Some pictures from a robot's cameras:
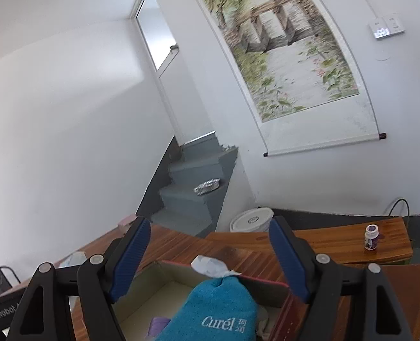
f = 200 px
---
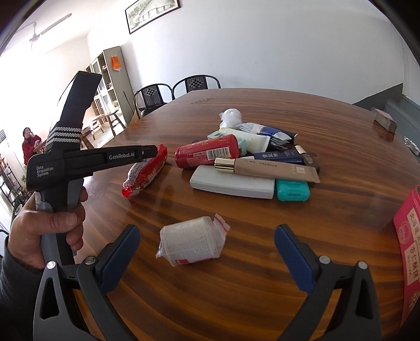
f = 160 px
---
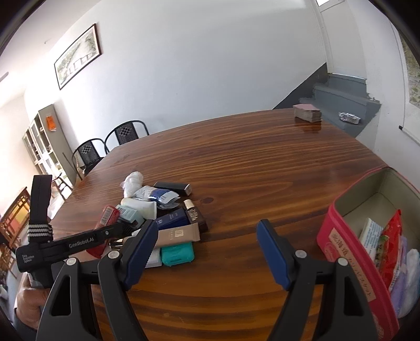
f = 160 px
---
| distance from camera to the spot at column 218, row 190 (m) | 0.279 |
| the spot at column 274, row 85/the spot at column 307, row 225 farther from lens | spot at column 274, row 85 |
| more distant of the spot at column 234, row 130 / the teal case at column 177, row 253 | spot at column 234, row 130 |
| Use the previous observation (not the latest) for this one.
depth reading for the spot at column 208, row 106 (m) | 0.479 |
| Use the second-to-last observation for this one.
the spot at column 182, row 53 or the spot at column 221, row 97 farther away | spot at column 182, row 53 |
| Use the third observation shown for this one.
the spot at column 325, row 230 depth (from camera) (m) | 0.128 |
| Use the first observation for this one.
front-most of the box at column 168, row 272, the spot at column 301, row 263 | spot at column 301, row 263 |
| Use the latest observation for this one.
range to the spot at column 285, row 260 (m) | 0.067 |
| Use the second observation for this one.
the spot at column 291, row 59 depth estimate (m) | 1.169 |
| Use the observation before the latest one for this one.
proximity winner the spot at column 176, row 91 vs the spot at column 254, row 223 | spot at column 254, row 223 |
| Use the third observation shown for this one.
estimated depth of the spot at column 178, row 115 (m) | 1.836 |
